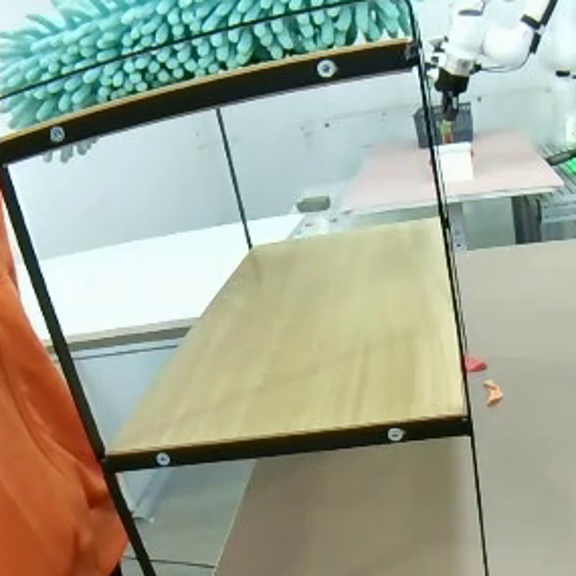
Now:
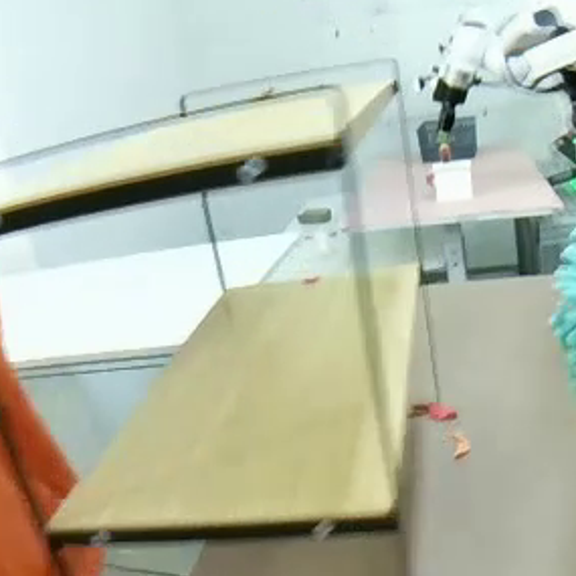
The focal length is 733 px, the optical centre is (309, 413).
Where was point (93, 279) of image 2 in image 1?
[101, 264]
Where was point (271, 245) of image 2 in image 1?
[280, 222]
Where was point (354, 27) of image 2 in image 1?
hidden
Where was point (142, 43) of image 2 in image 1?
hidden
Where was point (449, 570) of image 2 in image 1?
[495, 506]
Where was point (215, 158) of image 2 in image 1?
[291, 57]
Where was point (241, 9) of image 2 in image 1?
hidden
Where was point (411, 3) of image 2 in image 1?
out of view
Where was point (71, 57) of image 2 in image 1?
hidden
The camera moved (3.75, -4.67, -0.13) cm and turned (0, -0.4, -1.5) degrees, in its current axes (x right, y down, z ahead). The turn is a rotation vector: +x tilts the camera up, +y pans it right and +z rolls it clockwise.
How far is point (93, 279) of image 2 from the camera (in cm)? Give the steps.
Match in image 1: (101, 264)
Lens distortion: too large to triangulate
Depth: about 157.1 cm
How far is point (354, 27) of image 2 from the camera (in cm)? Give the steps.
Match in image 1: hidden, so can't triangulate
Depth: about 308.4 cm
